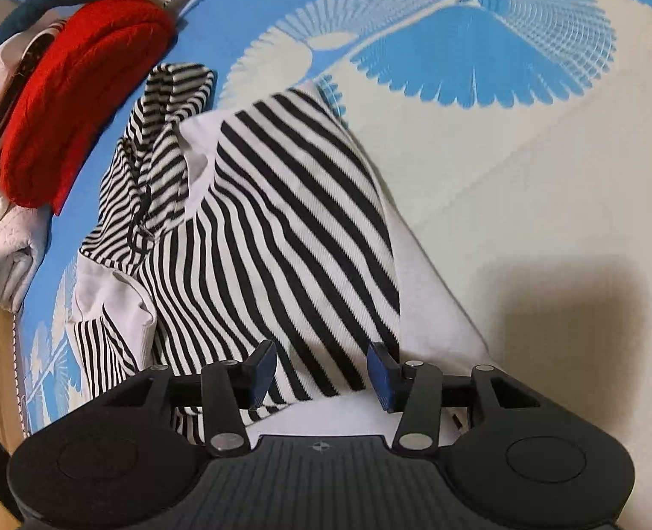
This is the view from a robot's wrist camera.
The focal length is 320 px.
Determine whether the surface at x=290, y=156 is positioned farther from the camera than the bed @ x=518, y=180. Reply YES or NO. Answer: YES
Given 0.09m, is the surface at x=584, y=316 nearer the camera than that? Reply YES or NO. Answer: NO
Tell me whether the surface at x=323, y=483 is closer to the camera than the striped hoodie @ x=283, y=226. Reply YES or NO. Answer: YES
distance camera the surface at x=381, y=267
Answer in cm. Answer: approx. 17.4cm
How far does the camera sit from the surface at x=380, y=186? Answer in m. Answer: approx. 0.200m
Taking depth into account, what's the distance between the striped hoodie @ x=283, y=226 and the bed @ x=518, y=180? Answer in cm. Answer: approx. 15.0cm
